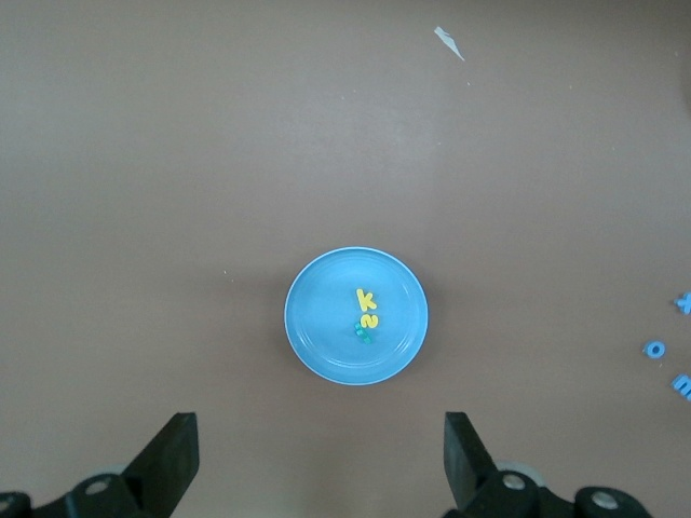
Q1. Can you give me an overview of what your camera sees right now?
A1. I see a plain brownish-grey surface with a round blue plate near the middle, holding a few small letter-shaped pieces, some of them yellow. A few more small blue pieces lie by the right edge, and a small pale scrap is near the top. Two dark gripper fingers reach in from the bottom corners.

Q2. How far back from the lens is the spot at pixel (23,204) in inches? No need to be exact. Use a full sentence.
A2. The distance from the camera to the spot at pixel (23,204) comes out to 23 inches.

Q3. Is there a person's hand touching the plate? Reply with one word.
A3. No

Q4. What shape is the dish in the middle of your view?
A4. Round

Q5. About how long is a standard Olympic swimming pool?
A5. 50 metres

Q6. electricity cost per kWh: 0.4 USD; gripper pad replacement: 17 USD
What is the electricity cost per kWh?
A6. 0.4 USD

